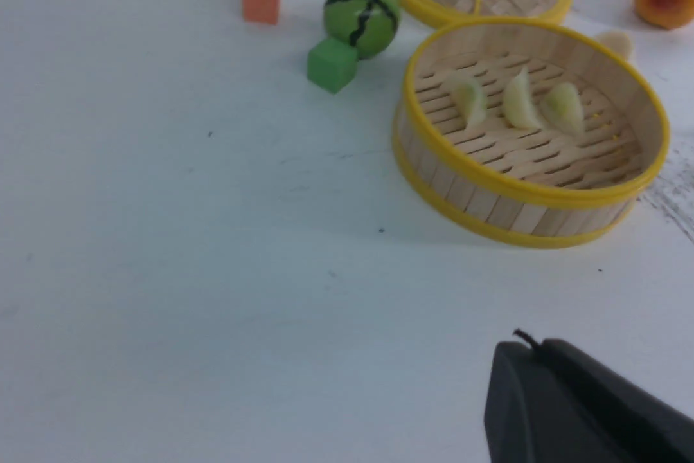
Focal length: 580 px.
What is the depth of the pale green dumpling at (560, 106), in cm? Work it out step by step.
Physical size: about 4.6 cm
Edge pixels: (554, 86), (569, 134)
Apparent size = sqrt((569 - 554)^2 + (134 - 86)^2) = 50 px
Distance from the camera = focal length * physical size / apparent size = 580 * 4.6 / 50 = 53.4 cm
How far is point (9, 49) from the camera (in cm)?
56.2
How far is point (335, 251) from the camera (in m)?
0.45
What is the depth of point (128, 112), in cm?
52.6
